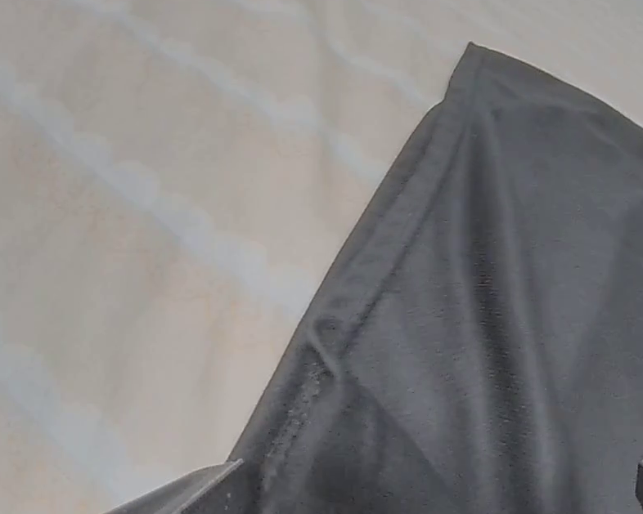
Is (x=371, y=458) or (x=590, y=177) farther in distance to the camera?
(x=590, y=177)

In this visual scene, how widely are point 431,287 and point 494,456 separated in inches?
2.49

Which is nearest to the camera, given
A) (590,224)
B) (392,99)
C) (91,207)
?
(91,207)

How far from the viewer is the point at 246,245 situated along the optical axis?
0.519 feet

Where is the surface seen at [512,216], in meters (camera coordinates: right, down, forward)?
(0.083, -0.018, 0.173)

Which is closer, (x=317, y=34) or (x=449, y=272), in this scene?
(x=449, y=272)

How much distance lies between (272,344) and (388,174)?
0.092 m

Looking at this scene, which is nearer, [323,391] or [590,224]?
[323,391]

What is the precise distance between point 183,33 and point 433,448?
0.242 meters

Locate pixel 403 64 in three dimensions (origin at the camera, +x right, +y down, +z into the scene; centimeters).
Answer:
(4.6, -12.0, 24.7)

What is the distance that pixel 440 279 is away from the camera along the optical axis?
0.152m

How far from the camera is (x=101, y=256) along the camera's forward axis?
0.147 meters

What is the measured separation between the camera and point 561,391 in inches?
5.13

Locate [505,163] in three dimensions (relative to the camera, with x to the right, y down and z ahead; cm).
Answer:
(9.0, -4.8, 19.4)

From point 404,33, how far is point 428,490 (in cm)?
27.8

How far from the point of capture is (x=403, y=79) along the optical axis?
0.238 meters

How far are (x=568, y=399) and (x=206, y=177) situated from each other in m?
0.162

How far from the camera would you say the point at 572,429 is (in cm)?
12.2

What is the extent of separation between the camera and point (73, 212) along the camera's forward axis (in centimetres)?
15.4

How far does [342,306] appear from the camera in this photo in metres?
0.144

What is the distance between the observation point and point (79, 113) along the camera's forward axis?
0.598 feet

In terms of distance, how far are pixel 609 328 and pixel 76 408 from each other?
0.195 meters

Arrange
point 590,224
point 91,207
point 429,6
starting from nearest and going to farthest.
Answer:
point 91,207 < point 590,224 < point 429,6
